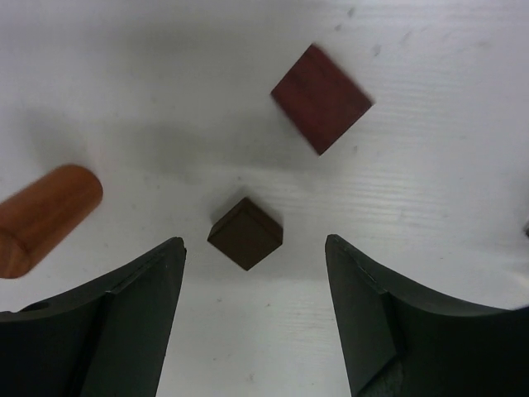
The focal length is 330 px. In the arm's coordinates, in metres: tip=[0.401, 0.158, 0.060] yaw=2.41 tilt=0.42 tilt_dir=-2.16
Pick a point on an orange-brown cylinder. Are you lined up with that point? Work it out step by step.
Orange-brown cylinder: pixel (45, 217)
Where the gripper would land: (259, 215)
Gap right in the picture ≈ -0.092 m
Gap up in the picture ≈ 0.016 m
Picture right, in the arm's axes = (cos(yaw), sin(yaw)) = (cos(2.41), sin(2.41)) = (-0.744, 0.668)
Picture up, in the arm's axes = (-sin(yaw), cos(yaw)) = (-0.668, -0.744)
Move = gap right × picture right + gap up × picture up = -0.092 × (-0.744, 0.668) + 0.016 × (-0.668, -0.744) = (0.058, -0.073) m
Goal = tip + move = (0.401, 0.158) + (0.058, -0.073) = (0.459, 0.085) m
Length of the move = √(0.058² + (-0.073)²) = 0.093 m
Lined up (within 0.02 m)? 0.093 ≥ 0.02, so no
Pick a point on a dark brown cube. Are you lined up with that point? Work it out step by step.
Dark brown cube: pixel (245, 234)
Where the gripper would land: (259, 215)
Gap right in the picture ≈ -0.008 m
Gap up in the picture ≈ -0.010 m
Picture right, in the arm's axes = (cos(yaw), sin(yaw)) = (cos(2.41), sin(2.41)) = (-0.744, 0.668)
Picture up, in the arm's axes = (-sin(yaw), cos(yaw)) = (-0.668, -0.744)
Move = gap right × picture right + gap up × picture up = -0.008 × (-0.744, 0.668) + (-0.010) × (-0.668, -0.744) = (0.013, 0.002) m
Goal = tip + move = (0.401, 0.158) + (0.013, 0.002) = (0.414, 0.160) m
Length of the move = √(0.013² + 0.002²) = 0.013 m
Lined up (within 0.02 m)? 0.013 < 0.02, so yes
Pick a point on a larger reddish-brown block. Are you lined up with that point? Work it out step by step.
Larger reddish-brown block: pixel (321, 98)
Where the gripper would land: (259, 215)
Gap right in the picture ≈ 0.027 m
Gap up in the picture ≈ 0.061 m
Picture right, in the arm's axes = (cos(yaw), sin(yaw)) = (cos(2.41), sin(2.41)) = (-0.744, 0.668)
Picture up, in the arm's axes = (-sin(yaw), cos(yaw)) = (-0.668, -0.744)
Move = gap right × picture right + gap up × picture up = 0.027 × (-0.744, 0.668) + 0.061 × (-0.668, -0.744) = (-0.061, -0.027) m
Goal = tip + move = (0.401, 0.158) + (-0.061, -0.027) = (0.340, 0.131) m
Length of the move = √((-0.061)² + (-0.027)²) = 0.067 m
Lined up (within 0.02 m)? 0.067 ≥ 0.02, so no
